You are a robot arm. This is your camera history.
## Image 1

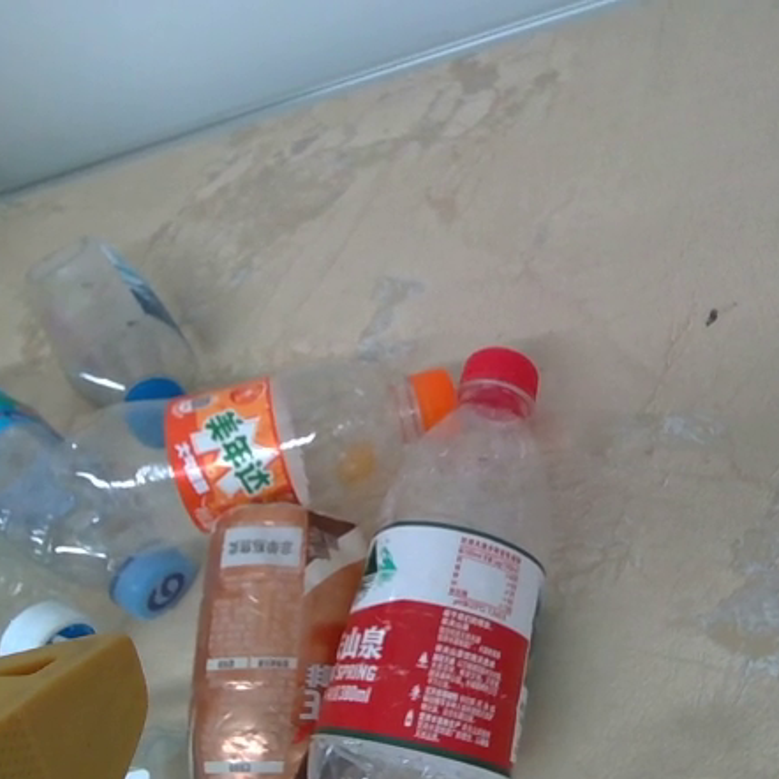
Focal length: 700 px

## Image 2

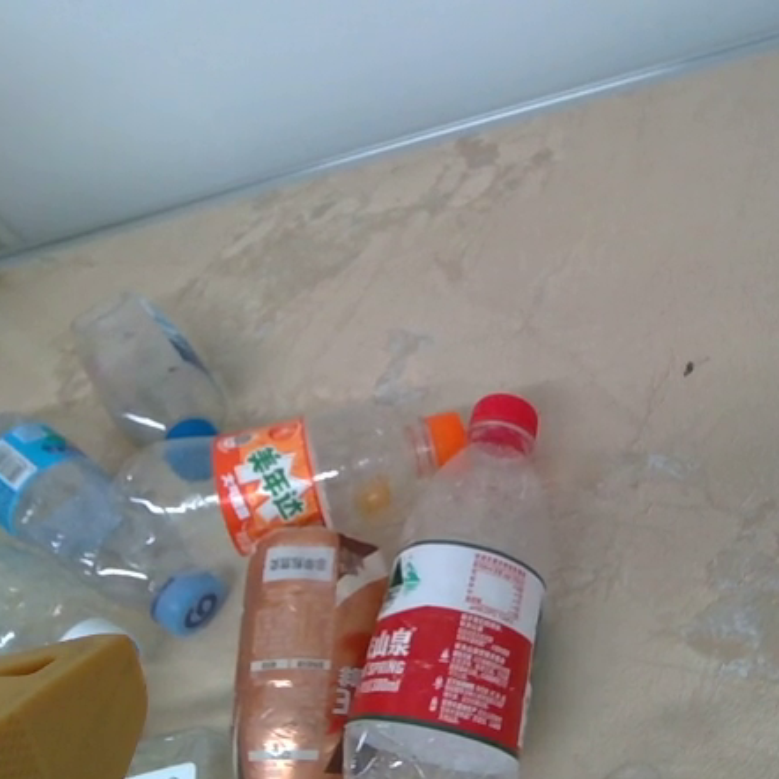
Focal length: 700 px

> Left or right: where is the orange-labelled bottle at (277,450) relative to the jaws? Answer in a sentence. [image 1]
Compared with the jaws, the orange-labelled bottle at (277,450) is off to the left.
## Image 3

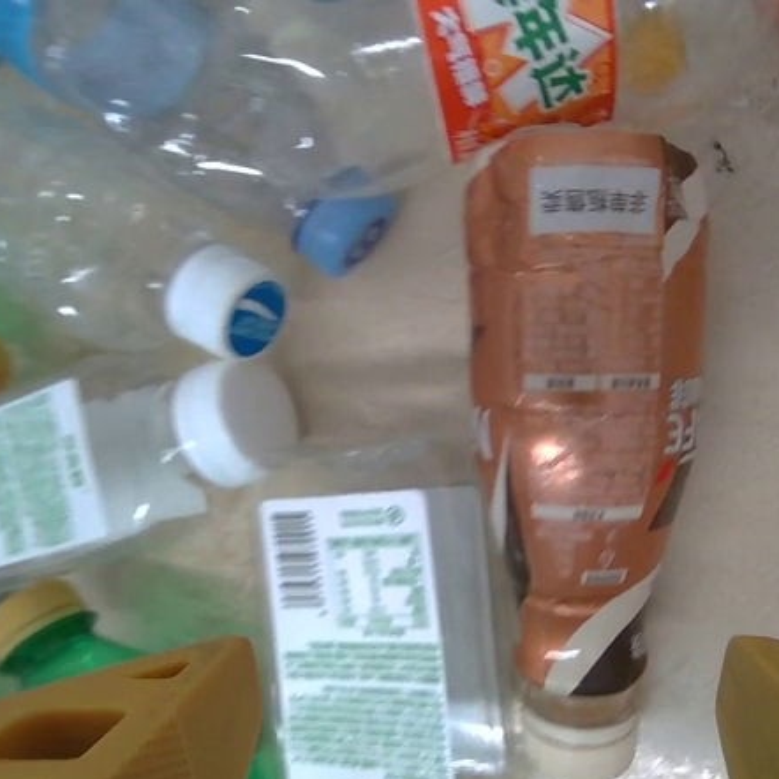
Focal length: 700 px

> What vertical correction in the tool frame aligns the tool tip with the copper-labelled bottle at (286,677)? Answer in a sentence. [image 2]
Seen from the wrist camera, the copper-labelled bottle at (286,677) sits off the gripper axis vertically, at 128 mm down.
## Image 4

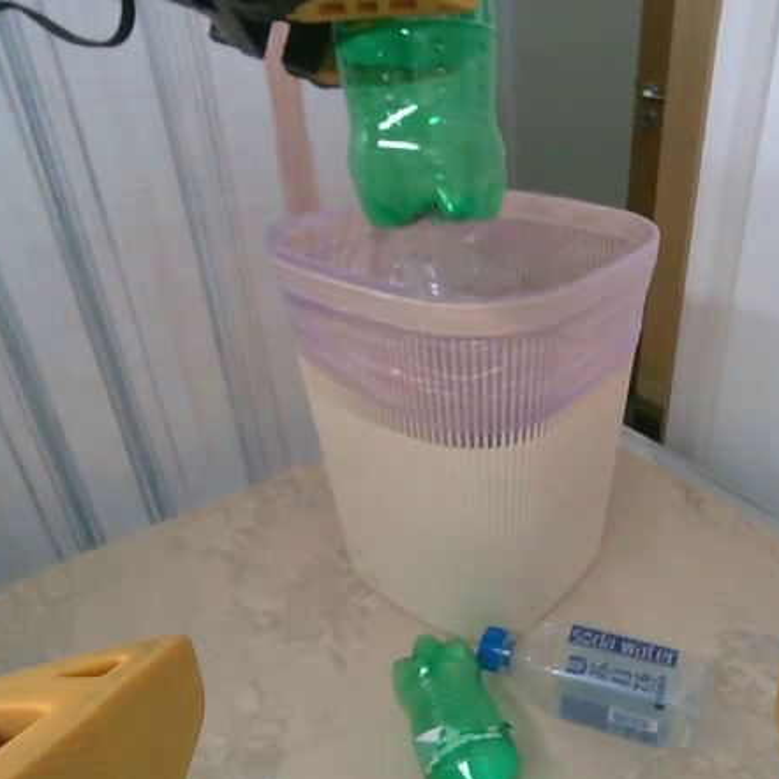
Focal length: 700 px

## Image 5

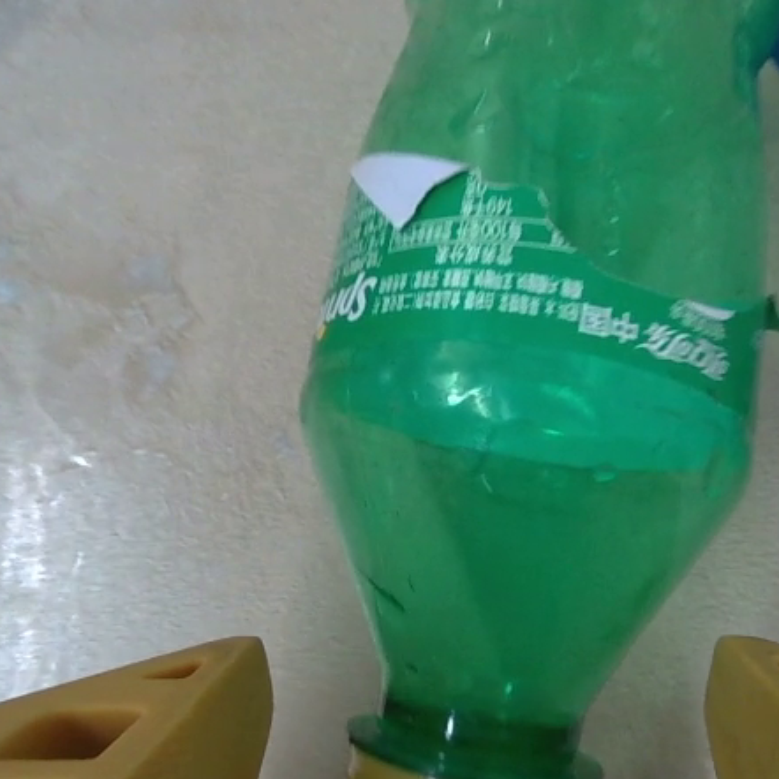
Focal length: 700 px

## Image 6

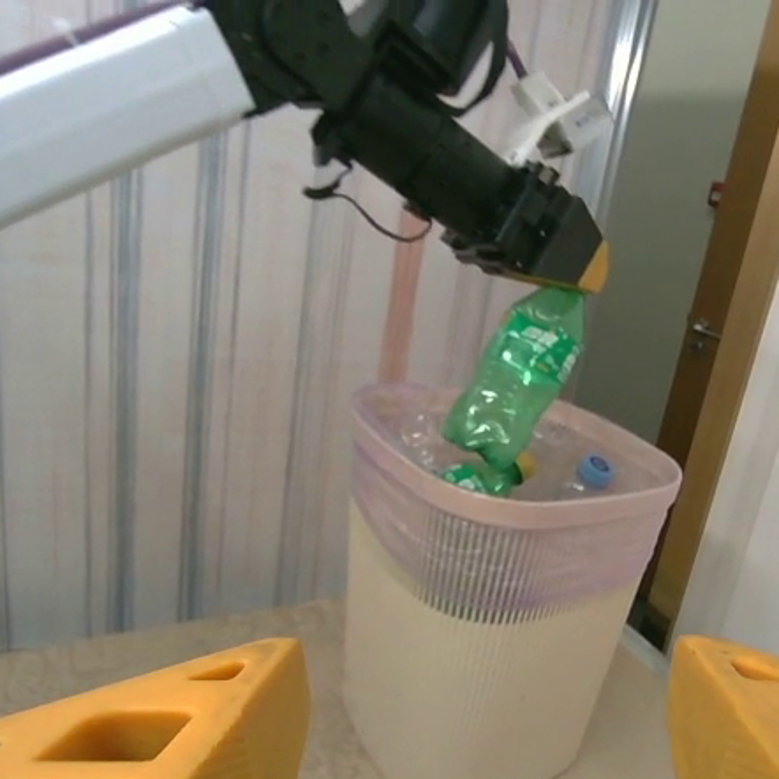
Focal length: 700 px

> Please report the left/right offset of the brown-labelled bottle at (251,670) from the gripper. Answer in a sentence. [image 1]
The horizontal offset in the image from the tool tip to the brown-labelled bottle at (251,670) is 77 mm to the left.
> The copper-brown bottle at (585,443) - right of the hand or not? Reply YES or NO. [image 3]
YES.
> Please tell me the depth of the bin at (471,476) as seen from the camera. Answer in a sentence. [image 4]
Along the camera's viewing axis, the bin at (471,476) is 461 mm out.
